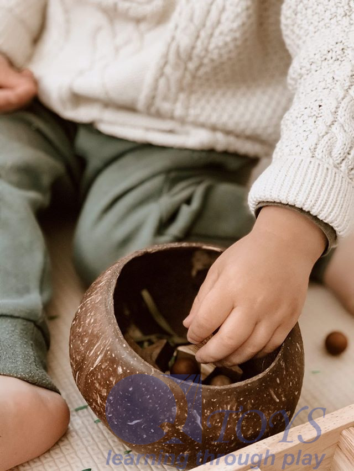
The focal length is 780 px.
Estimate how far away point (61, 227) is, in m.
0.69
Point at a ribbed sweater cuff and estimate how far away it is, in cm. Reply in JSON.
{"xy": [310, 216], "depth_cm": 46.2}
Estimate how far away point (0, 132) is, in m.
0.60
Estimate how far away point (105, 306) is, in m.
0.44
